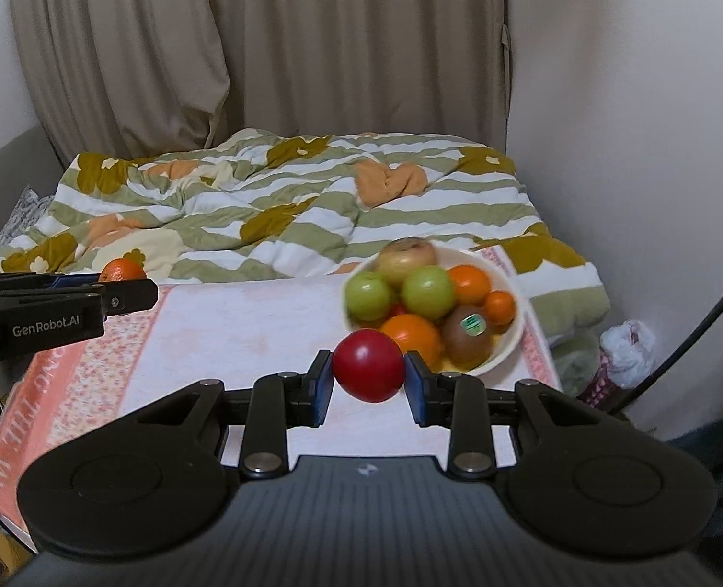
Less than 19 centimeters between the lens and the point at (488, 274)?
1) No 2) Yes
1)
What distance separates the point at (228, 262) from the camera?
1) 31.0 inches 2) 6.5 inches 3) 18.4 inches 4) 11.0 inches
1)
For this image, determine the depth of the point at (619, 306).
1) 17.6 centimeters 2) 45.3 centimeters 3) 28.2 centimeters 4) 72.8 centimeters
4)
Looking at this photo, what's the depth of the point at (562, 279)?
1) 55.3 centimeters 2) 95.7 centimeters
1)
